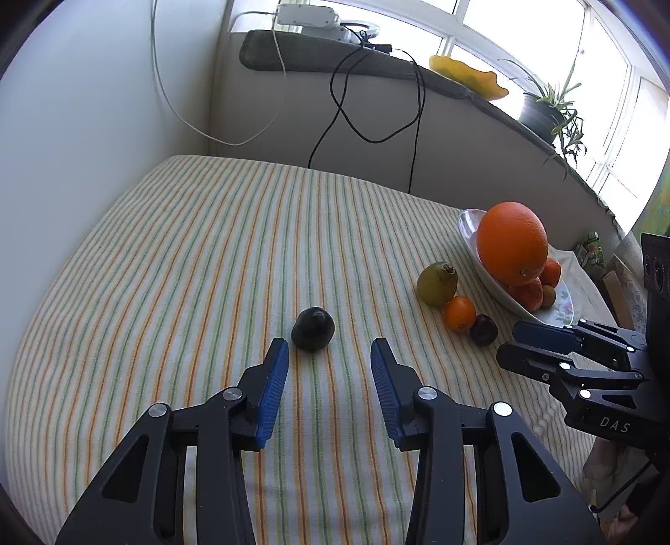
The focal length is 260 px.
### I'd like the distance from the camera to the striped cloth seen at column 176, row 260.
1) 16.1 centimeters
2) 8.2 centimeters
1)

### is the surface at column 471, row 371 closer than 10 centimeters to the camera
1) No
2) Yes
1)

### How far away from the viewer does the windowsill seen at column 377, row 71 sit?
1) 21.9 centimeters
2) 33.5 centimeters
2)

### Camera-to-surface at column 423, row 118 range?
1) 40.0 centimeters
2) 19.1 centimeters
1)

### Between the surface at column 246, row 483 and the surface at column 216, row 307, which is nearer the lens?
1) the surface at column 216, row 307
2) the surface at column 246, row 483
2)

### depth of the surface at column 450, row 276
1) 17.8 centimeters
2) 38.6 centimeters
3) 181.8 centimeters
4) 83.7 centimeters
1)

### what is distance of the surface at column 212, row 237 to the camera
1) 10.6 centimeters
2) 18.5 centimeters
2)

